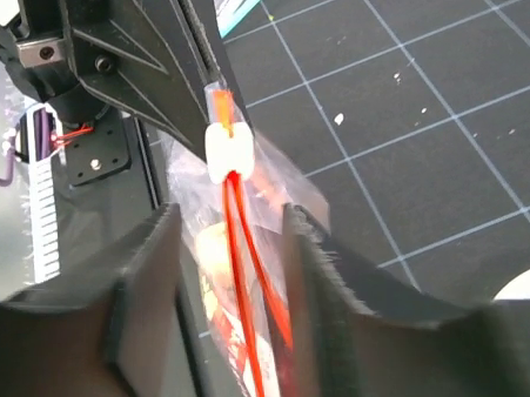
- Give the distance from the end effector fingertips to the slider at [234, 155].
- Approx. 0.8 inches
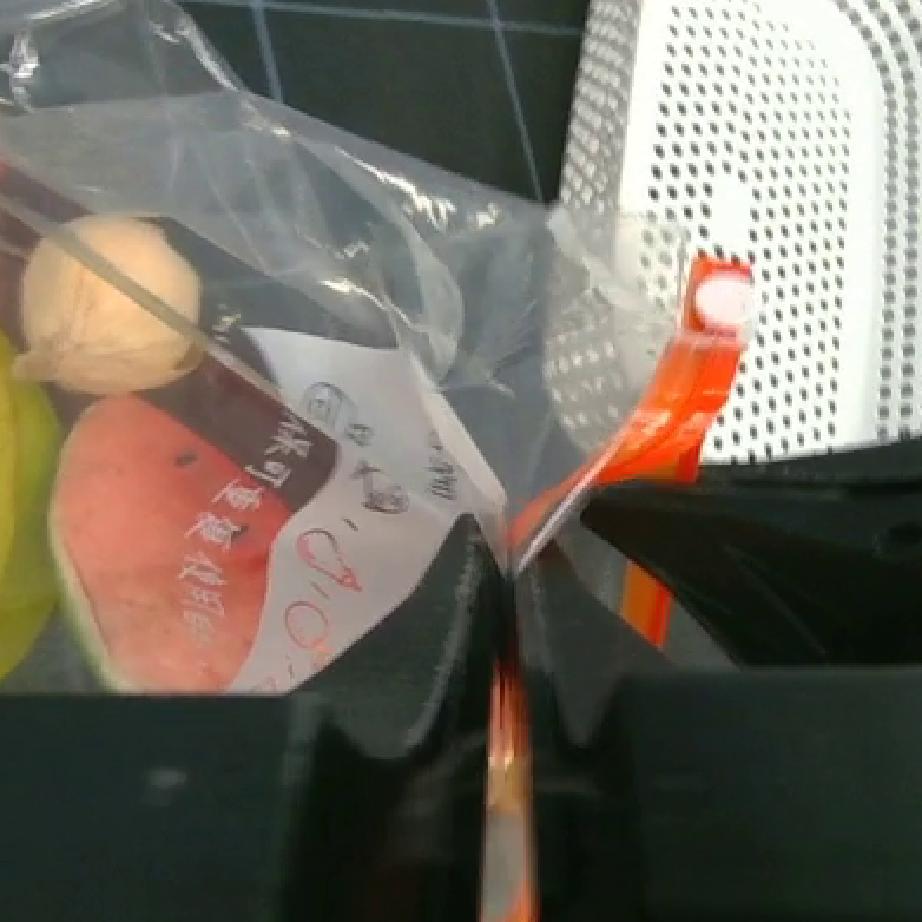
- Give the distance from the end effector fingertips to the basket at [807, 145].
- Approx. 16.3 inches
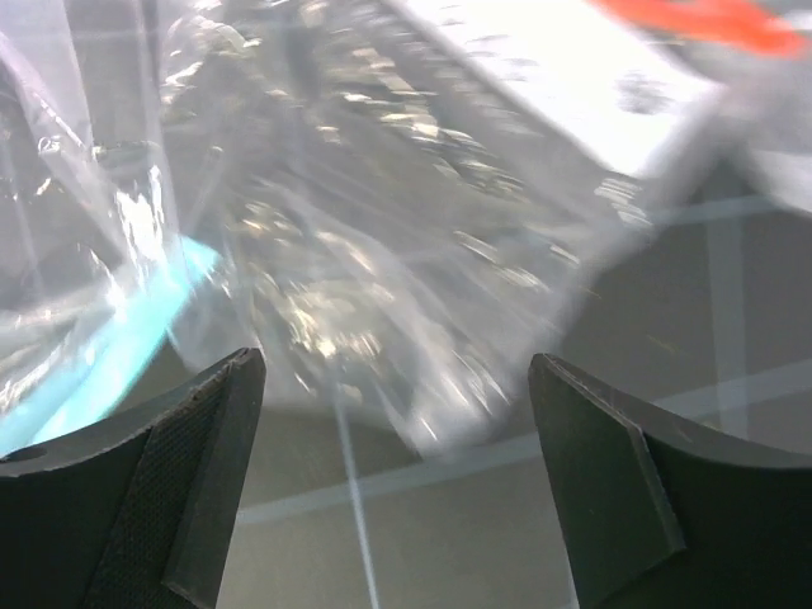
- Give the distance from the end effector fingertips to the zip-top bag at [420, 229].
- Approx. 3.9 inches
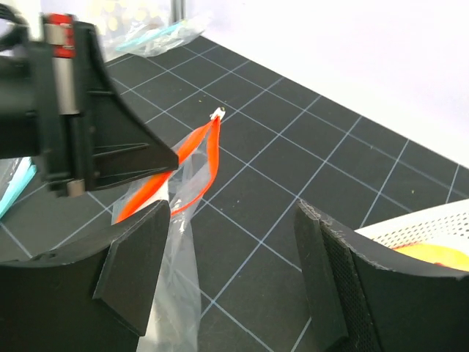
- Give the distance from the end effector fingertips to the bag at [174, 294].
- Approx. 10.2 inches
